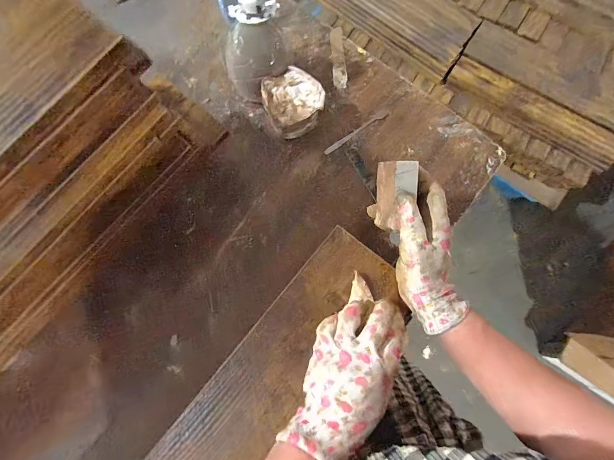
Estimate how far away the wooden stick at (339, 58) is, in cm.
51.4
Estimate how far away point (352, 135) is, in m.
0.481
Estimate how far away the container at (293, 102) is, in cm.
45.7
